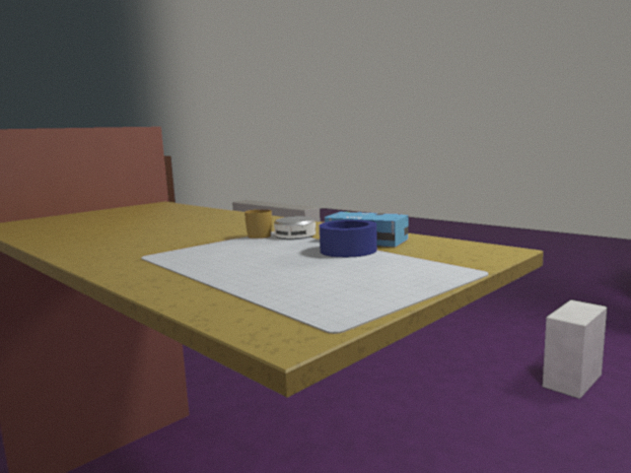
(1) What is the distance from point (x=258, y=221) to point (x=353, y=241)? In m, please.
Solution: 0.256 meters
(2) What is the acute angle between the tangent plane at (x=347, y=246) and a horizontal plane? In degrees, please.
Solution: 90°
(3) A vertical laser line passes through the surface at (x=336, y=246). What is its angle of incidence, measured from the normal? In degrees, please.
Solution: 90°
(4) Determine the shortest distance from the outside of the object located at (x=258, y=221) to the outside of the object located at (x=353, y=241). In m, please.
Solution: 0.160 meters
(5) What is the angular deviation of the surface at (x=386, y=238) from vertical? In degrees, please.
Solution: 0°
